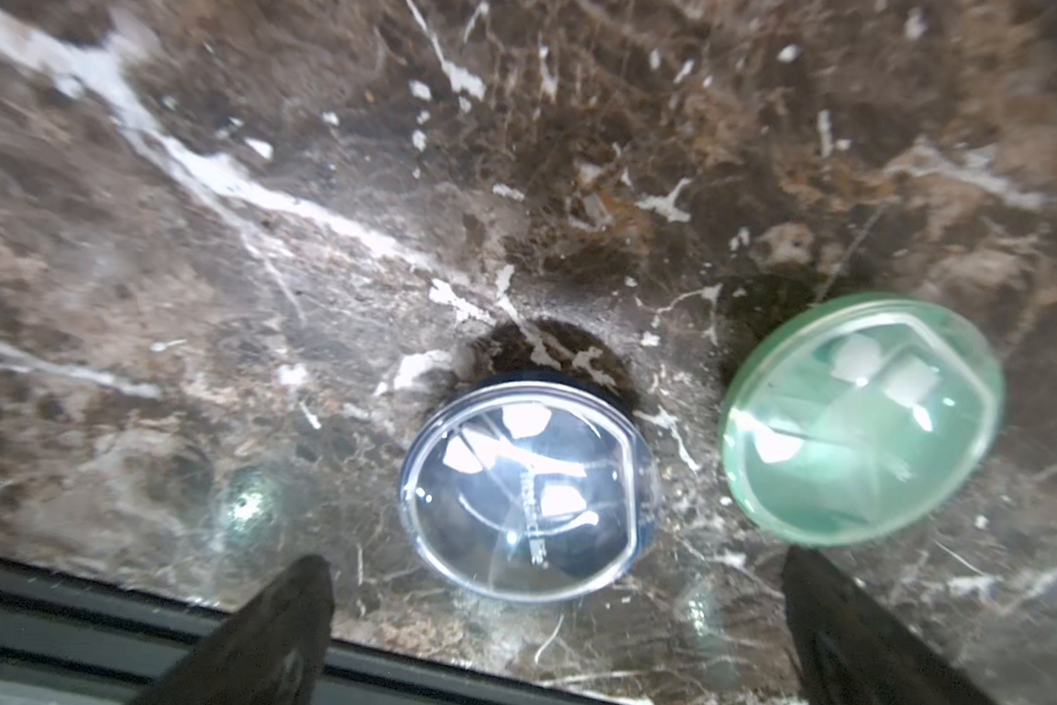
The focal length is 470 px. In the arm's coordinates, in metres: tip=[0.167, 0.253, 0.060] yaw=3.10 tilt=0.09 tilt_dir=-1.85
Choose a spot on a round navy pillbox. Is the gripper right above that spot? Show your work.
Round navy pillbox: pixel (528, 488)
Where the gripper would land: (558, 446)
Offset right in the picture ~ -0.009 m
Offset up in the picture ~ -0.013 m
Picture right, in the arm's axes = (cos(yaw), sin(yaw)) = (cos(3.10), sin(3.10)) = (-0.999, 0.042)
Picture up, in the arm's axes = (-sin(yaw), cos(yaw)) = (-0.042, -0.999)
Move = offset right * picture right + offset up * picture up = -0.009 * (-0.999, 0.042) + (-0.013) * (-0.042, -0.999) = (0.010, 0.013) m
Target = tip + move = (0.167, 0.253) + (0.010, 0.013) = (0.177, 0.266) m
Distance to move = sqrt(0.010**2 + 0.013**2) = 0.016 m
Lined up (within 0.02 m)? 0.016 < 0.02, so yes
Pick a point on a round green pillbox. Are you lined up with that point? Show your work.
Round green pillbox: pixel (862, 416)
Where the gripper would land: (558, 446)
Offset right in the picture ~ 0.089 m
Offset up in the picture ~ 0.006 m
Picture right, in the arm's axes = (cos(yaw), sin(yaw)) = (cos(3.10), sin(3.10)) = (-0.999, 0.042)
Picture up, in the arm's axes = (-sin(yaw), cos(yaw)) = (-0.042, -0.999)
Move = offset right * picture right + offset up * picture up = 0.089 * (-0.999, 0.042) + 0.006 * (-0.042, -0.999) = (-0.089, -0.002) m
Target = tip + move = (0.167, 0.253) + (-0.089, -0.002) = (0.078, 0.251) m
Distance to move = sqrt((-0.089)**2 + (-0.002)**2) = 0.089 m
Lined up (within 0.02 m)? 0.089 >= 0.02, so no
